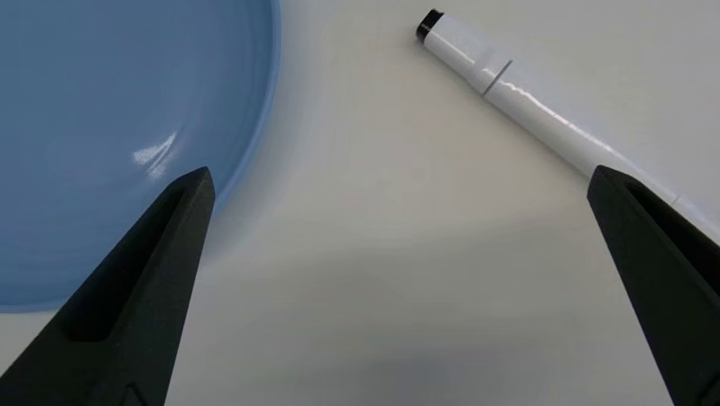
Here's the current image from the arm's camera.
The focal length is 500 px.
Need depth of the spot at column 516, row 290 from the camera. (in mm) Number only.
193
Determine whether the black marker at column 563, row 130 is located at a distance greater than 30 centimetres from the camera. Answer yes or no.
No
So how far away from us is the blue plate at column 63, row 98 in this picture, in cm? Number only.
20.9
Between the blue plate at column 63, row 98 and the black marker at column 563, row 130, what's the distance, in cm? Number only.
20.2
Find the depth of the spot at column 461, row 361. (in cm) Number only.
19.2
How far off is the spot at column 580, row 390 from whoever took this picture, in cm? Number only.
18.8
